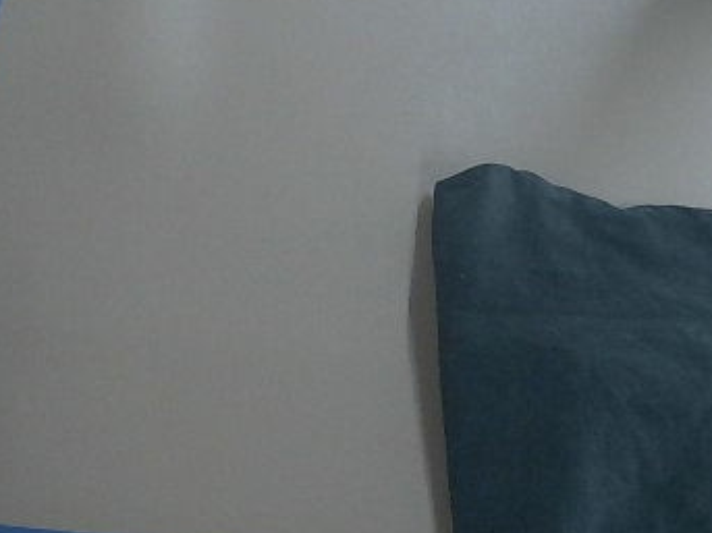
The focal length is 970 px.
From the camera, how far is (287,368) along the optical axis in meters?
0.390

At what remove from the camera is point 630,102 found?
50.3 cm

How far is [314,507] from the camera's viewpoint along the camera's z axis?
37.0cm

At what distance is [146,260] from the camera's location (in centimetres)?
39.1

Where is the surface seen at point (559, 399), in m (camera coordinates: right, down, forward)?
(0.085, 0.055, 0.399)

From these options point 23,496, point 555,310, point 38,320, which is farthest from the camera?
point 555,310

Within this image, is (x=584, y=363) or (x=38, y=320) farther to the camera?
(x=584, y=363)

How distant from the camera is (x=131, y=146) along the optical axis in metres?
0.410

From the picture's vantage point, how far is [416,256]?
0.429 meters

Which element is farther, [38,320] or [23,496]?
[38,320]

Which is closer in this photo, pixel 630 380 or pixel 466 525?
pixel 466 525

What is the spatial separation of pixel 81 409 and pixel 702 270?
29.6 centimetres

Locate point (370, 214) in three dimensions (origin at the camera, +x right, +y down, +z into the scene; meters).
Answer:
(0.007, -0.023, 0.430)

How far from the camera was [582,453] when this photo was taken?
0.390 m

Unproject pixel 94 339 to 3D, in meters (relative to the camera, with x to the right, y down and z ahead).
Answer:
(-0.100, 0.028, 0.372)

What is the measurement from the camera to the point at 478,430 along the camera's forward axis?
1.281 ft

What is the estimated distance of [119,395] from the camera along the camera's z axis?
1.200ft

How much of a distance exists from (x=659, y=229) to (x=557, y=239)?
0.203 feet

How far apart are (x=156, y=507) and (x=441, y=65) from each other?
25.1cm

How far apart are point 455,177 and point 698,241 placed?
130 millimetres

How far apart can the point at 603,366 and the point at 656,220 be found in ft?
0.308

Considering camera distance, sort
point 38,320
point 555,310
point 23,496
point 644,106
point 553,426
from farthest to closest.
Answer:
point 644,106 > point 555,310 > point 553,426 > point 38,320 > point 23,496

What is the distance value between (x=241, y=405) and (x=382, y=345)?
0.066 meters
